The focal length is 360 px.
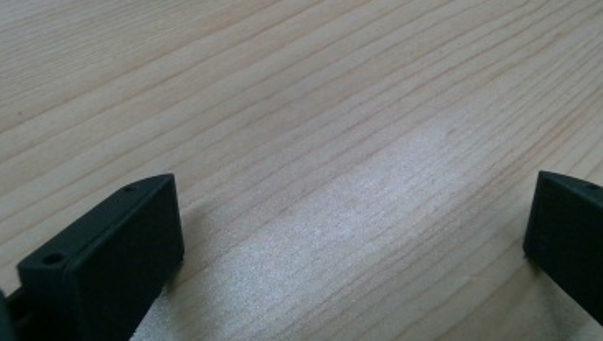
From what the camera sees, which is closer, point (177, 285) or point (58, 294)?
point (58, 294)

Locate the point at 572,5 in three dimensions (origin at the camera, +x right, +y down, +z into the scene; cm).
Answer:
(13.4, -8.2, 17.0)

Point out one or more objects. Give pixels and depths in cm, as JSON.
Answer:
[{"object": "bare table", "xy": [295, 91], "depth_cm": 15.1}]

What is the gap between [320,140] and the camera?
140mm

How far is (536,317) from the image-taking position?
111 millimetres

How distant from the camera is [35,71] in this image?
160 millimetres

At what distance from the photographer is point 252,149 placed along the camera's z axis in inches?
5.44

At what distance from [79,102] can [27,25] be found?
5.9 cm

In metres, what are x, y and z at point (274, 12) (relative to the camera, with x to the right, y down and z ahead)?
(-0.013, -0.077, 0.172)

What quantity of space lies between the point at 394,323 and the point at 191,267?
0.07 metres

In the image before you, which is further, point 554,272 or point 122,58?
point 122,58

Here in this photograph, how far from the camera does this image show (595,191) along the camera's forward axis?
8.0 centimetres

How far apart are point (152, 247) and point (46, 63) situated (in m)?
0.13

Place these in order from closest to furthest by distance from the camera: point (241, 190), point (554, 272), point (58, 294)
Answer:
point (58, 294)
point (554, 272)
point (241, 190)

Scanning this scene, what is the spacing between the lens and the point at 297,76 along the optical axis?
0.15m

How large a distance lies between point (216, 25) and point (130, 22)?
0.04 metres

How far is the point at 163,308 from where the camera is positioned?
0.10 meters

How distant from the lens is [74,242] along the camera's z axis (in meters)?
0.06
